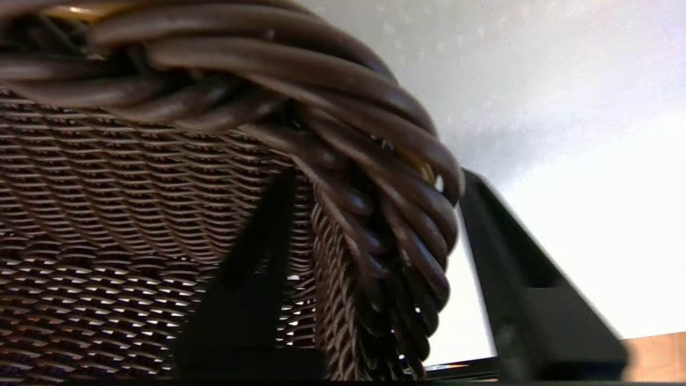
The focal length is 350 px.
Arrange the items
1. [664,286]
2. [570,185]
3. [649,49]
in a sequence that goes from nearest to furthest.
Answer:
[649,49] → [570,185] → [664,286]

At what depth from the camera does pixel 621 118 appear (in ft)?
0.655

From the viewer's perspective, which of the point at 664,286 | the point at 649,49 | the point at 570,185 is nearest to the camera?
the point at 649,49

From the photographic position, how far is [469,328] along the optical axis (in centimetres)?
30.6

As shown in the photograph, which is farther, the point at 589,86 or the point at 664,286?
the point at 664,286

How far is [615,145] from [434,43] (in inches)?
5.15

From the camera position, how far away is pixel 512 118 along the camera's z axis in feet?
0.676

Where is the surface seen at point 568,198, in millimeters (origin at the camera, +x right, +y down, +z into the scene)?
(156, 3, 237)

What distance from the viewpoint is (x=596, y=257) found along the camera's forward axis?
0.875ft

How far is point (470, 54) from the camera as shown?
0.612ft

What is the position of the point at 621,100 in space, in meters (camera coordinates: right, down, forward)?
(0.157, -0.053, 0.193)

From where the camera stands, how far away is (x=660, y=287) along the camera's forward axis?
27.9 centimetres

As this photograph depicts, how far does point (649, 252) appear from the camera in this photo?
0.850ft

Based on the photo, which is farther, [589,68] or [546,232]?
[546,232]

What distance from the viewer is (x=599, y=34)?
175 millimetres

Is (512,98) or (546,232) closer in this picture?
(512,98)

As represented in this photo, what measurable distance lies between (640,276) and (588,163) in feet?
0.423

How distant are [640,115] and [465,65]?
106mm

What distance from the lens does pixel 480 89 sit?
0.649 feet

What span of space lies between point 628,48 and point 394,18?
122 mm

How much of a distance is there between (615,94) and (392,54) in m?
0.127

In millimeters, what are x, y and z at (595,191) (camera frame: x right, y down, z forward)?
(169, -3, 231)

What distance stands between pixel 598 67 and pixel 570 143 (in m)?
0.046
